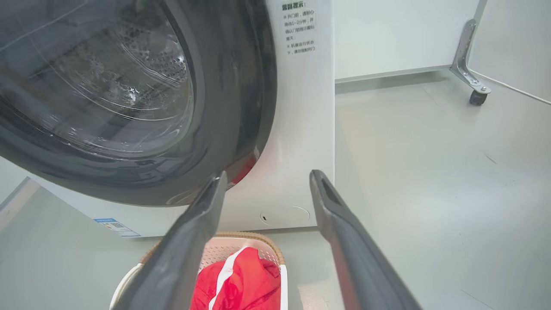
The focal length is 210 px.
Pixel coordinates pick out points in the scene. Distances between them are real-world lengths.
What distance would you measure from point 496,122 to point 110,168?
3.544ft

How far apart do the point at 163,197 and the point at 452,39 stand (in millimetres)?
1076

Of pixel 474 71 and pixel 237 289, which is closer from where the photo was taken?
pixel 237 289

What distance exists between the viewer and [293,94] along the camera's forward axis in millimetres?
277

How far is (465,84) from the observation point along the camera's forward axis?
84.4 centimetres

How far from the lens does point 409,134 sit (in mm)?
721

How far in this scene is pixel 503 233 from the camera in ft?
1.464

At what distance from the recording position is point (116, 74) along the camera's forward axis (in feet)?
1.028

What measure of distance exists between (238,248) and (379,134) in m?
0.622

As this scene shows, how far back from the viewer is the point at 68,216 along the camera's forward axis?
81.4 centimetres

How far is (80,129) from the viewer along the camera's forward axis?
35.4 centimetres

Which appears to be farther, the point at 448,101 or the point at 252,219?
the point at 448,101

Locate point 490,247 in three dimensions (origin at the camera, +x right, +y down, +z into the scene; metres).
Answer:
(0.459, 0.164, 0.435)

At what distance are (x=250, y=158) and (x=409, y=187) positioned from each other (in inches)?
19.60

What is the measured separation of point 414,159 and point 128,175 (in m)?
0.742

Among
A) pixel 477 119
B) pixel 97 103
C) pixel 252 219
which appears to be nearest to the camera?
pixel 97 103

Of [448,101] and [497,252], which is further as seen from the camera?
[448,101]

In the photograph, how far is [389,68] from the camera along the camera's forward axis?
84.3cm

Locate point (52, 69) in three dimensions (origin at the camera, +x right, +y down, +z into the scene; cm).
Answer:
(-33.6, -15.4, 30.2)

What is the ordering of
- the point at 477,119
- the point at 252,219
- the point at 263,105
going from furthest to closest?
the point at 477,119 → the point at 252,219 → the point at 263,105

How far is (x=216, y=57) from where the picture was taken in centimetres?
23.1

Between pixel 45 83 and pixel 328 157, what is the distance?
0.462 meters

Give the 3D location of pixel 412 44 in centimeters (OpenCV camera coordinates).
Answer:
(51.0, -47.4, 77.6)
